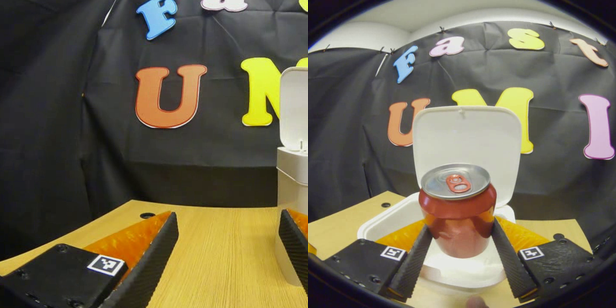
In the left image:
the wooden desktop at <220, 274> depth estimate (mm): 321
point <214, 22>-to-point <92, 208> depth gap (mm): 213
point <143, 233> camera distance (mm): 125
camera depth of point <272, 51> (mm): 593
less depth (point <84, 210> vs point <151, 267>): point <151, 267>
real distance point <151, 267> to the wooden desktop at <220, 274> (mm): 313
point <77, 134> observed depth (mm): 853
